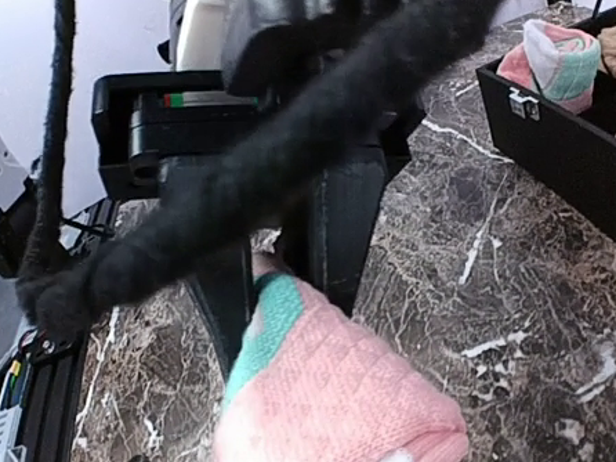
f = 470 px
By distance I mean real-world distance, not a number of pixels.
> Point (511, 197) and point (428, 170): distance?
86 millimeters
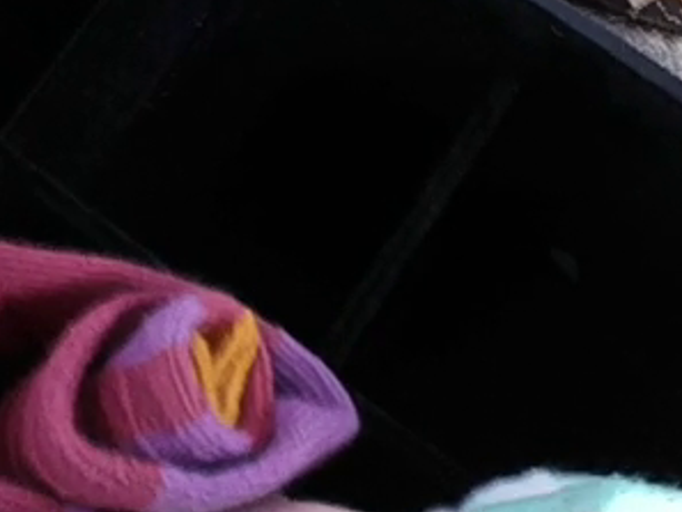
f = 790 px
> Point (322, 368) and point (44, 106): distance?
80 millimeters
